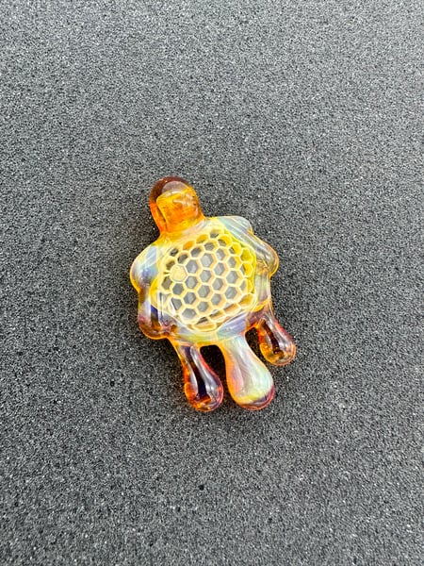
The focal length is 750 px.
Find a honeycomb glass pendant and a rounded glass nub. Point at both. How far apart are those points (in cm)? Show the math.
Honeycomb glass pendant: at (209, 296), depth ≈ 15.5 cm
Rounded glass nub: at (174, 205), depth ≈ 15.7 cm
Offset across the image ≈ 2.0 cm
Depth offset = 15.7 − 15.5 = 0.2 cm
Distance = √(offset across the image² + depth offset²) = √(2.0² + 0.2²) = 2.0 cm
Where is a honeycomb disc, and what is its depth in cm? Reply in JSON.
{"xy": [206, 280], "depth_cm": 15.5}
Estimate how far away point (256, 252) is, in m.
0.161
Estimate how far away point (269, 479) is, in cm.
16.1
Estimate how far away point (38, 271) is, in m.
0.167
